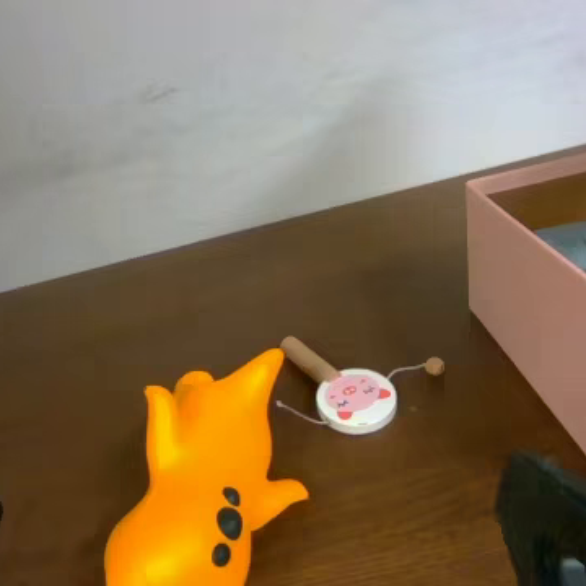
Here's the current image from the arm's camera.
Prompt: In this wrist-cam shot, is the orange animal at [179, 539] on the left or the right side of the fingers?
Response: left

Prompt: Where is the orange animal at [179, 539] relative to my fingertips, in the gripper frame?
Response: left: 1.1 in / down: 4.3 in / forward: 3.0 in

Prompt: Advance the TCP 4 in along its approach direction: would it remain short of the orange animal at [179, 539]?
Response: no

